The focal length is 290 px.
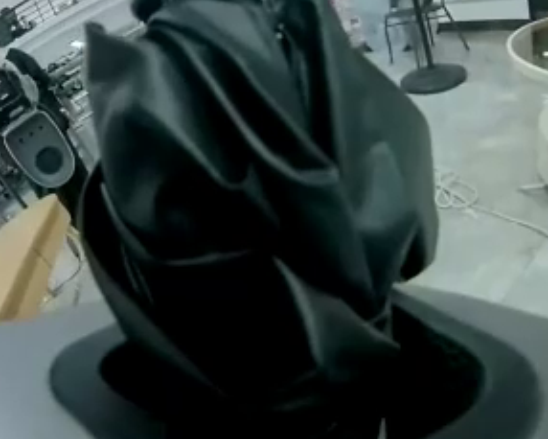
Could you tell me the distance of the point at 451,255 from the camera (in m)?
0.760

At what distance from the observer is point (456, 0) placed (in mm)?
1713

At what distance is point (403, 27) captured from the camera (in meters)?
1.899

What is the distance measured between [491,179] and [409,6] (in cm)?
172.7

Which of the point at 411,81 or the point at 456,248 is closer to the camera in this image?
the point at 456,248

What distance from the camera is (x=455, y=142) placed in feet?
3.442

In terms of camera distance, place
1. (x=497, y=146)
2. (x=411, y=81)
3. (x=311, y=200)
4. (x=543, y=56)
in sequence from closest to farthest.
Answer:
1. (x=311, y=200)
2. (x=543, y=56)
3. (x=497, y=146)
4. (x=411, y=81)

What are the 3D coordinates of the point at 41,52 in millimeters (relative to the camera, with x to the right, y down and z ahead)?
(-6326, -3950, 5648)

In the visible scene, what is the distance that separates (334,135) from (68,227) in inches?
59.69

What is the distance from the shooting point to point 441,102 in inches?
50.73

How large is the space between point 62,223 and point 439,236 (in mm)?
1465

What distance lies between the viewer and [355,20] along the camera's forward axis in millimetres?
2310

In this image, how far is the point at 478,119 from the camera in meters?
1.064

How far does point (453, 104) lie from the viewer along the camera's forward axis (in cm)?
123.3

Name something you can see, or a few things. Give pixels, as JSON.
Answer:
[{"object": "folded black umbrella", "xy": [242, 152]}]

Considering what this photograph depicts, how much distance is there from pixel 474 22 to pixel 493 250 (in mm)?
2267

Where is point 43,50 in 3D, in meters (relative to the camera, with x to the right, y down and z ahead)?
(-6.282, -4.008, 5.652)

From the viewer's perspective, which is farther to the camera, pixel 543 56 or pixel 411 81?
pixel 411 81
